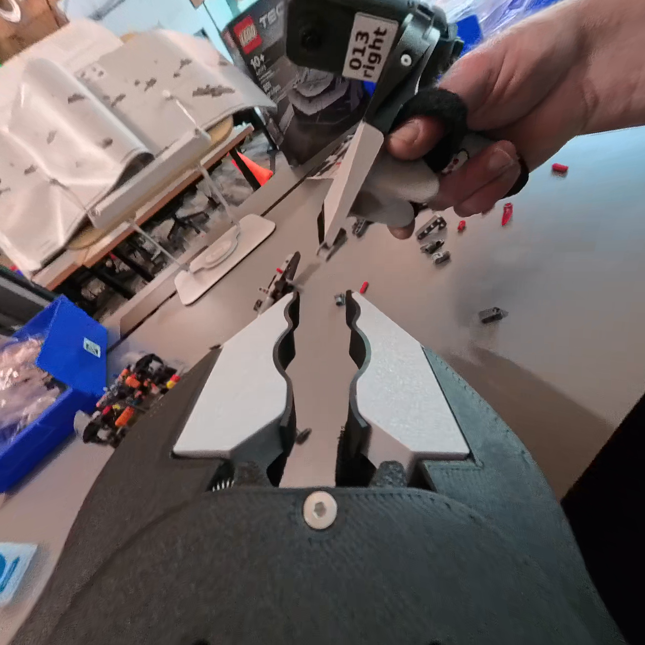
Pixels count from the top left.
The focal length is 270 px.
Q1. Quick one: the lego box at (x=279, y=87) nearer the lens than the surface at (x=627, y=86)? Answer yes or no.
A1. no

Q2. Depth of the blue bin at (x=70, y=352) from the viewer (cm)?
A2. 42.2 centimeters

Q3. What depth does the camera see the stand at (x=251, y=237) at (cm)?
A3. 52.5 centimeters

Q4. Range to the surface at (x=332, y=14) (cm)?
A4. 17.8 centimeters

Q5. Which one is closer to the lens, the surface at (x=11, y=461) or the surface at (x=256, y=79), in this image?
A5. the surface at (x=11, y=461)

Q6. Guess how far the surface at (x=463, y=312) is from the lens. In cm, please.
A6. 22.3 centimeters

Q7. Report the depth value at the surface at (x=450, y=218). In cm, please.
A7. 29.9 centimeters

Q8. From where this photo was taken, how far away is the surface at (x=180, y=167) (cm)?
A8. 41.3 centimeters

